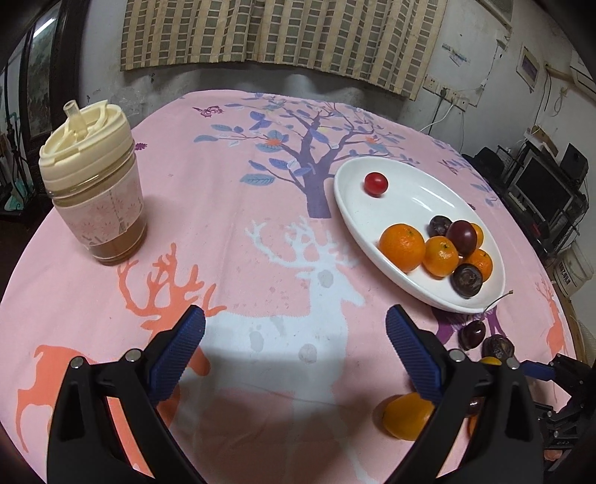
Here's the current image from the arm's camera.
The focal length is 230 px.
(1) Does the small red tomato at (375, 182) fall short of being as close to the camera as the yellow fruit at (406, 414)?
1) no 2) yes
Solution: 2
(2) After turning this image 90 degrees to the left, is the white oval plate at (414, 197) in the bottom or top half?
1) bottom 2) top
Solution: 2
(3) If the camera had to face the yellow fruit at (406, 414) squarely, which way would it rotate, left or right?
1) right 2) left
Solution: 1
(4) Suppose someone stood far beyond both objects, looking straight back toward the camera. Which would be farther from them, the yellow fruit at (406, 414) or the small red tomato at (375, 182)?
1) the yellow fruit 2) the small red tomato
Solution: 1
